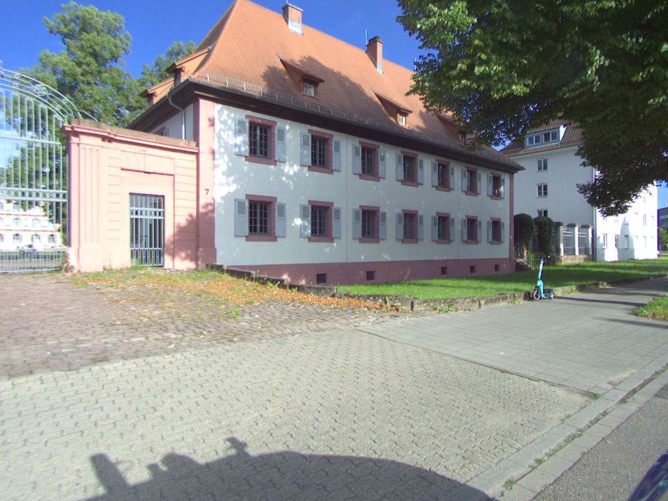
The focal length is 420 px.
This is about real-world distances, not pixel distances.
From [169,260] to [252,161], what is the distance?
4.75 meters

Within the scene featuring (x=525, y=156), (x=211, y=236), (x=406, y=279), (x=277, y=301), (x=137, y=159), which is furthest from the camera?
(x=525, y=156)

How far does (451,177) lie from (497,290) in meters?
13.4

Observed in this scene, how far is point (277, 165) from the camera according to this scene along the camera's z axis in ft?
56.2

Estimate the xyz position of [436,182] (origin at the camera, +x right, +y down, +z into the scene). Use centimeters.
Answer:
(583, -373, 2393)

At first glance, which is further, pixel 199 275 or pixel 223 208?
pixel 223 208

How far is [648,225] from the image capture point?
172 ft

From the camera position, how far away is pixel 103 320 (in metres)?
7.09

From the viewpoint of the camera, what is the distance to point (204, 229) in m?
15.1

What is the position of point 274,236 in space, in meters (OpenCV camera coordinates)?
(-2.41, -0.53, 17.04)

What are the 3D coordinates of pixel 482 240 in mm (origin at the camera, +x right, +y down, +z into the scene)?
(9665, -597, 27328)

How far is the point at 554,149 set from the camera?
44.2m

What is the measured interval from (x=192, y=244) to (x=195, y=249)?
170 millimetres

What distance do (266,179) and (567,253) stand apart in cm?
3004

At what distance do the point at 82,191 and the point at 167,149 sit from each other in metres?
3.05

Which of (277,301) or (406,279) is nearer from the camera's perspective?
(277,301)

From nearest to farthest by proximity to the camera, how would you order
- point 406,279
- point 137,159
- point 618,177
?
point 137,159, point 406,279, point 618,177

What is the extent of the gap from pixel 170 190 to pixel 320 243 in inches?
261

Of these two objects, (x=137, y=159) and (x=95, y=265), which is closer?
(x=95, y=265)

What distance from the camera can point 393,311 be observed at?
907cm

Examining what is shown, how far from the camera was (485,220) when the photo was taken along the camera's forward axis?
1084 inches

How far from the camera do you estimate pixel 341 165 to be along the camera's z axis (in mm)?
19262

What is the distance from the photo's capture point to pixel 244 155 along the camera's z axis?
16153mm
